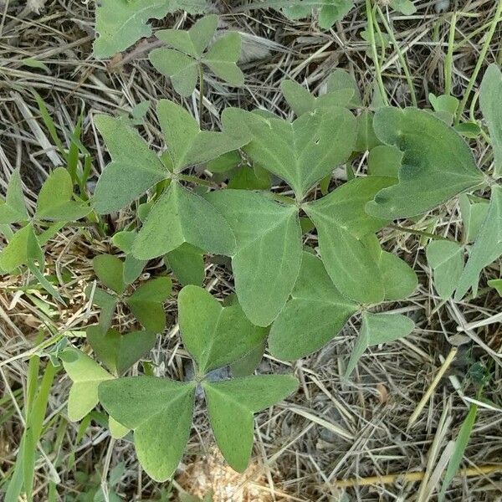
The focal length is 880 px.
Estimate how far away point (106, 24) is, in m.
0.29
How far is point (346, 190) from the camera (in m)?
0.26
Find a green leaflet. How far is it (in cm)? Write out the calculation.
Pixel: (261, 250)
Edge pixels: (251, 192), (273, 319)
Apparent span = √((273 - 251)² + (319 - 192)²) = 129 px
Real span ≈ 3.8 cm
Distance from the camera = focal length · real span / apparent span = 880 · 3.8 / 129 = 25.9 cm
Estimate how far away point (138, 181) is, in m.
0.26
